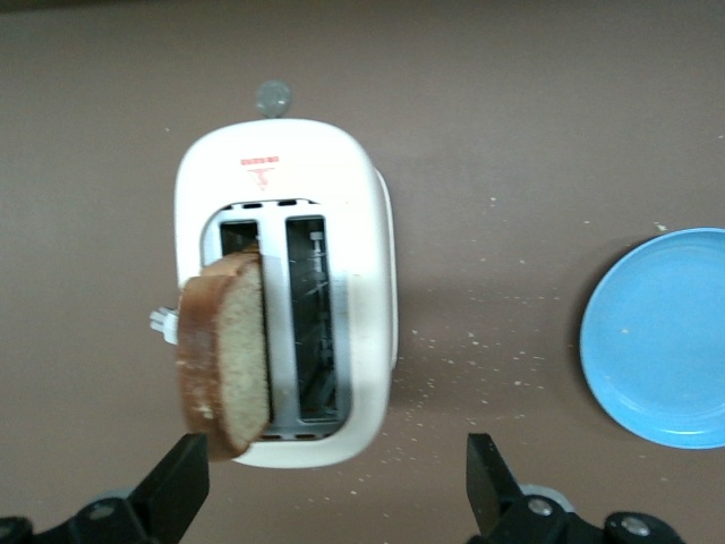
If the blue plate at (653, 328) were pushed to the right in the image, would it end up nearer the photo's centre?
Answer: no
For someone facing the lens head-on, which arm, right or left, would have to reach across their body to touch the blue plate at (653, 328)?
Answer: right
